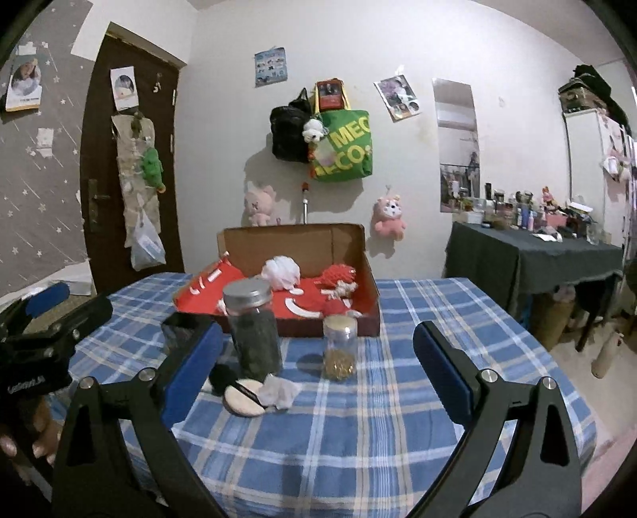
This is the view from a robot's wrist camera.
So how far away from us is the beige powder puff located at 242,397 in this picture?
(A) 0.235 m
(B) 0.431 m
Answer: (A)
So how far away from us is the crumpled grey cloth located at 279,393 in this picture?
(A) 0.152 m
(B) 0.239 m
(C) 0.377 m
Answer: (B)
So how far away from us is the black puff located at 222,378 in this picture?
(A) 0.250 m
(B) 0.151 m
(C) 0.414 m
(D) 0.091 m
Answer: (A)
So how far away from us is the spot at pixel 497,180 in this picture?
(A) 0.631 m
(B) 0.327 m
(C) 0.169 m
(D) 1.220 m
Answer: (D)
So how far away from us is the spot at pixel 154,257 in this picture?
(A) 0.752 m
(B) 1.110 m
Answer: (B)
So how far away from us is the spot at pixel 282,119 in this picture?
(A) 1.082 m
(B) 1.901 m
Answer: (A)
